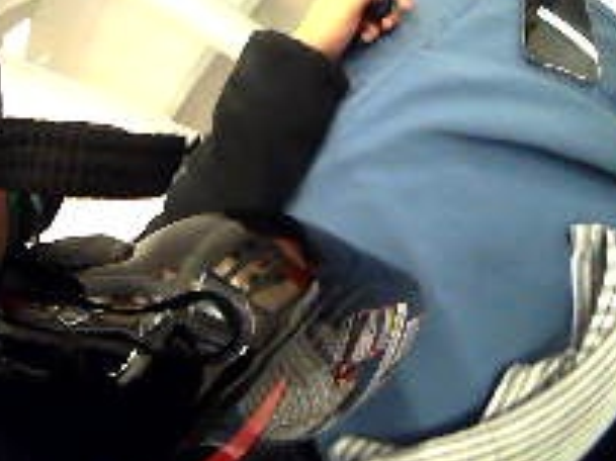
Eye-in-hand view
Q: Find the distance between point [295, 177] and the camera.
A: 241 millimeters
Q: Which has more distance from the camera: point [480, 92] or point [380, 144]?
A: point [380, 144]
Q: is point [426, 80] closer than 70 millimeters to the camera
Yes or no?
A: no
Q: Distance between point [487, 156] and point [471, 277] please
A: 83 millimeters
